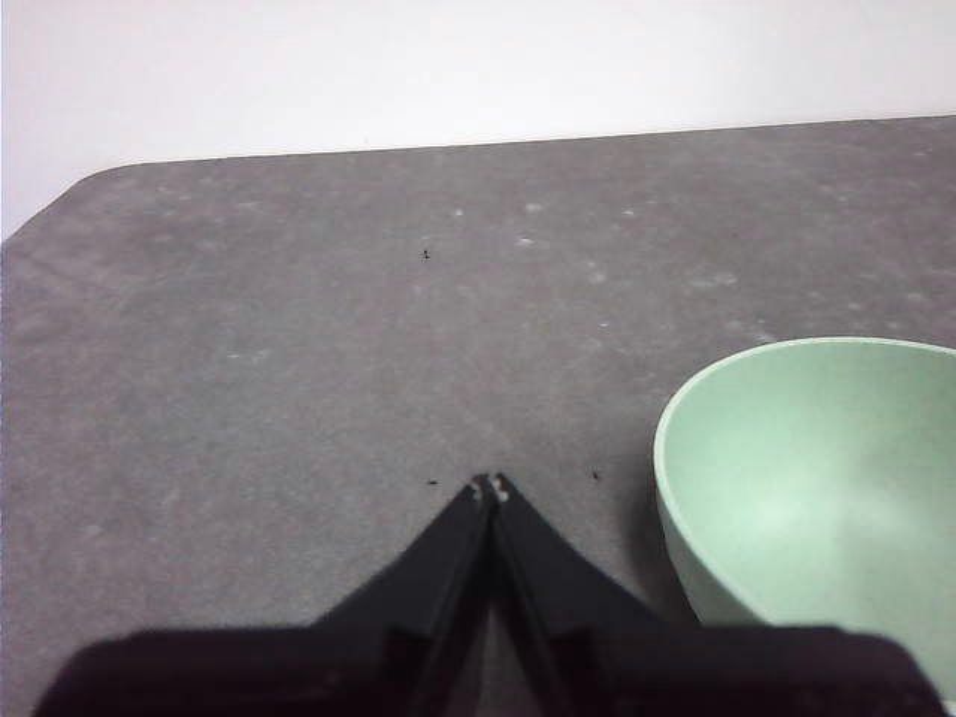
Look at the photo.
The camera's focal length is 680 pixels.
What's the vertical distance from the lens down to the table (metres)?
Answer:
approximately 0.213m
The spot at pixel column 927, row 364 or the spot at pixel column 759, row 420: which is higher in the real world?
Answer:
the spot at pixel column 927, row 364
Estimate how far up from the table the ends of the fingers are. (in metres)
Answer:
approximately 0.118m
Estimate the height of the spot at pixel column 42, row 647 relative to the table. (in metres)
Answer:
approximately 0.000m
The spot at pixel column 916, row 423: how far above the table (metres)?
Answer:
approximately 0.049m
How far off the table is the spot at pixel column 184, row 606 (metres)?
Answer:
approximately 0.000m
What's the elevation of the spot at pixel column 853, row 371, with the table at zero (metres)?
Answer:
approximately 0.064m
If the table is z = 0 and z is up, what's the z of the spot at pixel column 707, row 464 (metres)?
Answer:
approximately 0.046m
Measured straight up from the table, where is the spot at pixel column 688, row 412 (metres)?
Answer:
approximately 0.070m
